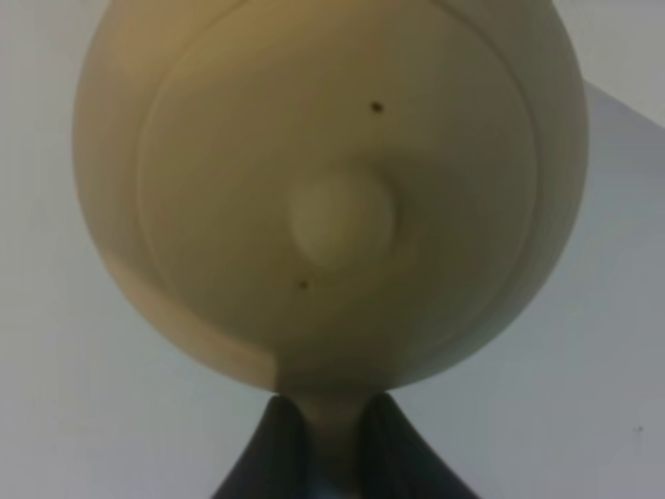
The teapot located at column 333, row 187 and point column 408, row 276 are 18 millimeters apart.
From where the picture was taken, point column 408, row 276 is about 94 millimeters away.
The range from the camera to the teapot located at column 333, row 187 is 88 millimeters.
From where the picture was taken, point column 360, row 333 is about 98 millimeters away.
The segment joining point column 280, row 408 and point column 186, row 211 has a length of 40 millimeters.
The distance from the camera to point column 574, row 277 is 253 millimeters.
